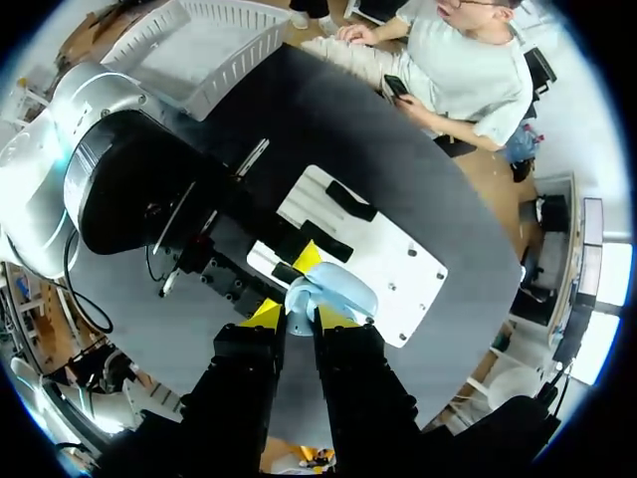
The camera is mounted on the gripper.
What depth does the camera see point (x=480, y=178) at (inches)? It's about 46.3in away.
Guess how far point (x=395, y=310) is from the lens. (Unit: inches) It's about 11.7in away.
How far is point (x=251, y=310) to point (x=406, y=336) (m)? Estimated: 0.301m.
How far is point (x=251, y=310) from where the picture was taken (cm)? It's roughly 12.4cm from the lens.
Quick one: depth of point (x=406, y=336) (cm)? Point (x=406, y=336) sits about 30.1cm away.
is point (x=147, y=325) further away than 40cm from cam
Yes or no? No
